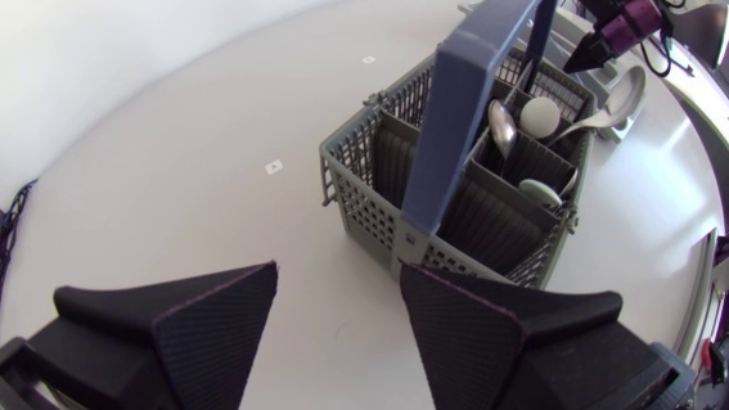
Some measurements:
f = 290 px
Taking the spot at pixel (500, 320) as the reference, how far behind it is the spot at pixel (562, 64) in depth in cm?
32
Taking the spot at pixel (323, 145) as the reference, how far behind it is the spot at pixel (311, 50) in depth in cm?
27
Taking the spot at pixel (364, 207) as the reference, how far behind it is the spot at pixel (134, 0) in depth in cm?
11
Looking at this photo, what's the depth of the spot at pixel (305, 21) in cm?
51
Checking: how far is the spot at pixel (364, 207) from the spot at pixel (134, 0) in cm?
56
